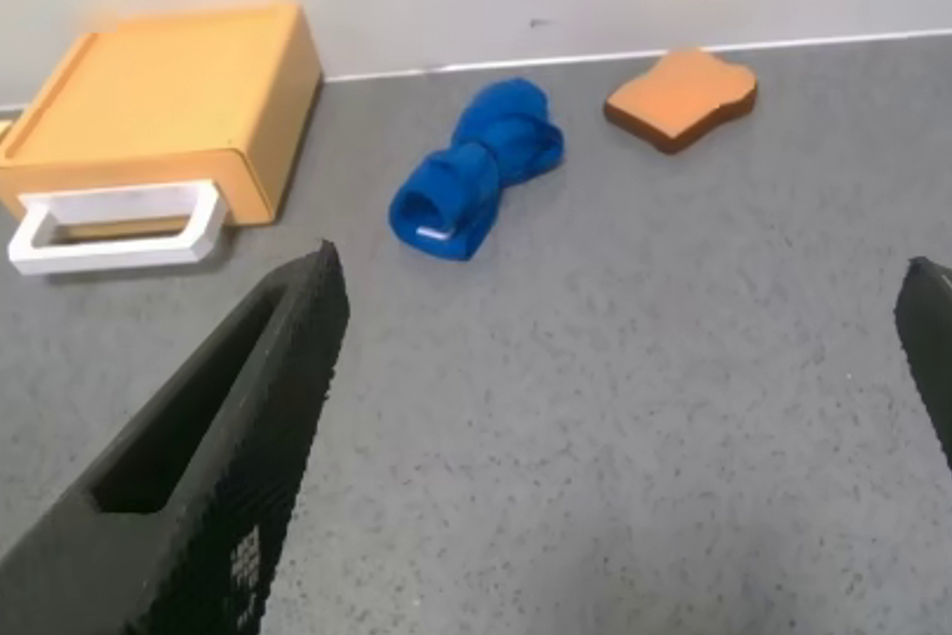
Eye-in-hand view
Operator: Measure longest side of the handle.
A: 22.3 cm B: 15.2 cm
Robot: B
Operator: Give me the range from the camera to the handle.
A: 28.1 cm B: 13.9 cm C: 6.9 cm D: 56.6 cm
Robot: D
Operator: camera to the blue cloth distance pls
A: 14.7 cm B: 58.7 cm C: 29.4 cm D: 117.5 cm
Robot: B
Operator: What is the direct line distance between the blue cloth at pixel column 504, row 151 and the handle at pixel column 175, row 198?
A: 24.8 cm B: 13.8 cm C: 7.7 cm
Robot: A
